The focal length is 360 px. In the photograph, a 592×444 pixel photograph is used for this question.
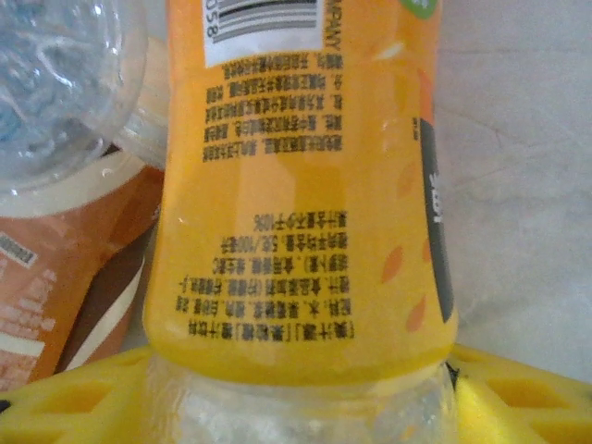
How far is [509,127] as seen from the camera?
9.6 centimetres

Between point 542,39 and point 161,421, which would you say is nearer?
point 161,421

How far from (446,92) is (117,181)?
0.091m

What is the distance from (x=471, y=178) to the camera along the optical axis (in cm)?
9.8

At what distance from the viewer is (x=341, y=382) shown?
50 mm

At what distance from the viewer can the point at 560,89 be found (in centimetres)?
9.2

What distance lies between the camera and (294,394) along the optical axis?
0.166 feet

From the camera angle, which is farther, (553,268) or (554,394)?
(553,268)

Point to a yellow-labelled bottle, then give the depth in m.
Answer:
[296, 185], 0.053 m

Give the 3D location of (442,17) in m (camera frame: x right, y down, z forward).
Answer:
(0.042, -0.057, 0.100)

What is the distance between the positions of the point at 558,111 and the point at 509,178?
0.020 meters

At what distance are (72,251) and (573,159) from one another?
0.128 metres

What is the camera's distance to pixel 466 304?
0.098 m

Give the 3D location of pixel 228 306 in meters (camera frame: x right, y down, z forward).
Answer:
(-0.009, 0.012, 0.053)

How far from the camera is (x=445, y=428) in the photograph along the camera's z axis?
64 mm

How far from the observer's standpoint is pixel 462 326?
0.322 feet

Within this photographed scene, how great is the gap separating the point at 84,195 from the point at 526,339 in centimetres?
11.9
